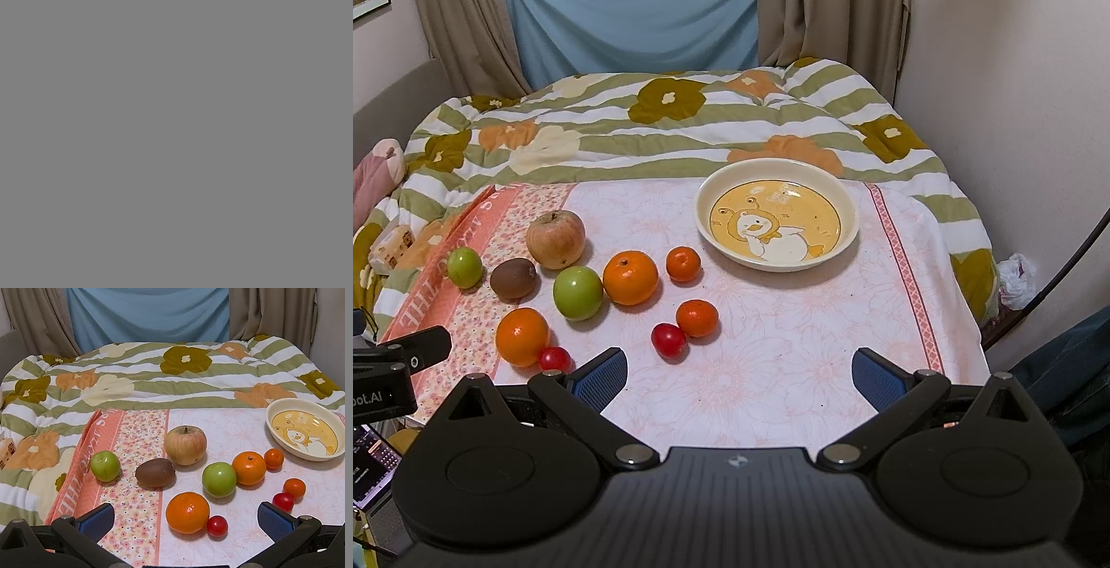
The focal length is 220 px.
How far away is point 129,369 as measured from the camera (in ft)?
3.67

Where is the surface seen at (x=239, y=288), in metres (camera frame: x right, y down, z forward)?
(0.396, -0.884, 1.145)

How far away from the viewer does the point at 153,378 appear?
3.407 ft

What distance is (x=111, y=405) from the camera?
918 mm

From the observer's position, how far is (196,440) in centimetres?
36.4

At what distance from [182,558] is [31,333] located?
174.5cm

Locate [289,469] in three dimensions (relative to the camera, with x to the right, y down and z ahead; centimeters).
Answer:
(21.6, 7.3, 36.6)

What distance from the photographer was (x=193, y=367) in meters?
1.04

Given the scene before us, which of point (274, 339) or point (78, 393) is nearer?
point (78, 393)

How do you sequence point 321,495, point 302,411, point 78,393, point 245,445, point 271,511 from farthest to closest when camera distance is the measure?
point 78,393, point 302,411, point 245,445, point 321,495, point 271,511

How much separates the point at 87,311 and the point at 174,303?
637 mm

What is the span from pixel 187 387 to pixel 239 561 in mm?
782

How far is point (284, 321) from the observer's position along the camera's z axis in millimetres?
1281

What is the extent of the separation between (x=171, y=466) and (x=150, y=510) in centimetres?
7.9

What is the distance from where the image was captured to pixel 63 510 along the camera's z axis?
0.29m

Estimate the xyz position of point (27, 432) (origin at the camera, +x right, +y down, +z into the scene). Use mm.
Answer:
(-633, -2, 824)

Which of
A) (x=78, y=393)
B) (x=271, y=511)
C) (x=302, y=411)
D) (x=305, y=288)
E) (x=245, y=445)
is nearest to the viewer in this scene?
(x=271, y=511)

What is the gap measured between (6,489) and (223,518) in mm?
701

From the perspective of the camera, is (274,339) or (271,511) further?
(274,339)

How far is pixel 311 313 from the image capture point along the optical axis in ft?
3.88

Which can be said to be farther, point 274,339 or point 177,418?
point 274,339

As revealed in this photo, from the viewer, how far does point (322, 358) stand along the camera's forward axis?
124.0cm

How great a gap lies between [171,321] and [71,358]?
0.77 m
